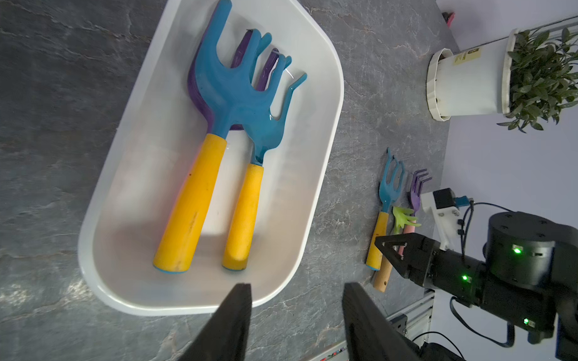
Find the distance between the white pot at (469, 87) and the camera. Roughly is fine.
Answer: 0.44 metres
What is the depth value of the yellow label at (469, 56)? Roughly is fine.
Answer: 0.44 metres
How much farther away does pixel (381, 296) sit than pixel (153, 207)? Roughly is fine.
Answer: 0.27 metres
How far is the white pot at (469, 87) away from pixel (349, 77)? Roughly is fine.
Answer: 0.31 metres
